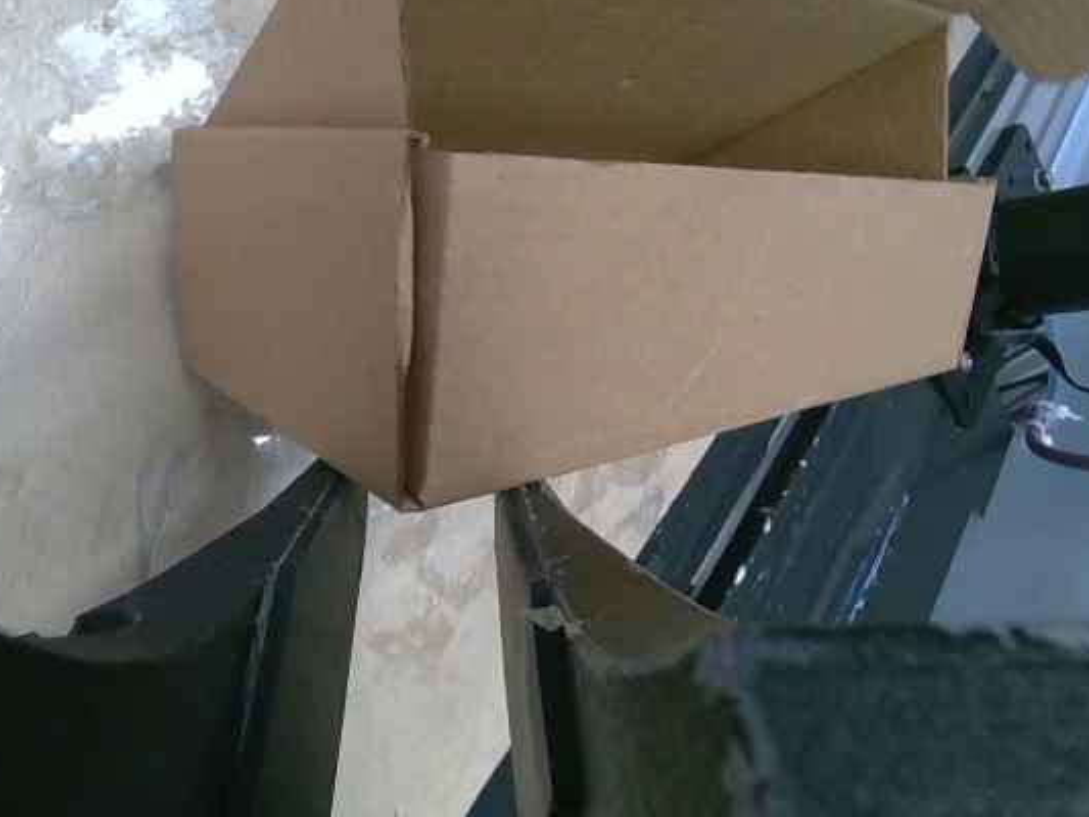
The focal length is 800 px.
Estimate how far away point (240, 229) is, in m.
0.141
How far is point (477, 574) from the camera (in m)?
0.220
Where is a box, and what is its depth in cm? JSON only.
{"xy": [562, 182], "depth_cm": 10.9}
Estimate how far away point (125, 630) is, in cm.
6.9
